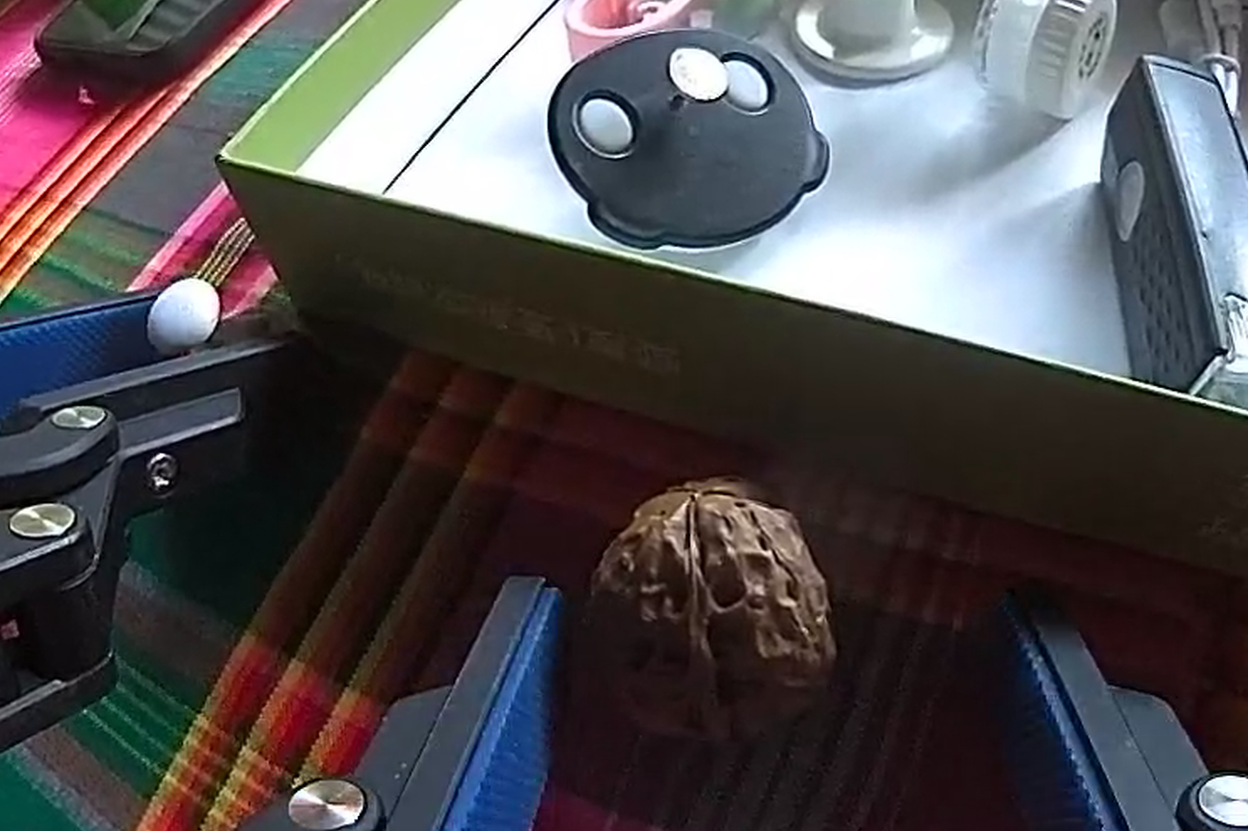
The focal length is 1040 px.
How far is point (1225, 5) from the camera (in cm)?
18.7
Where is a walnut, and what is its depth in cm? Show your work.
Pixel: (706, 630)
Opposite edges: (708, 482), (708, 739)
Apparent span = 739 - 482 = 257 px
Physical span ≈ 2.8 cm
Depth = focal length × physical span / apparent span = 1040 × 2.8 / 257 = 11.3 cm
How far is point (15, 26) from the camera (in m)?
0.268
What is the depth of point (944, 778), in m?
0.117
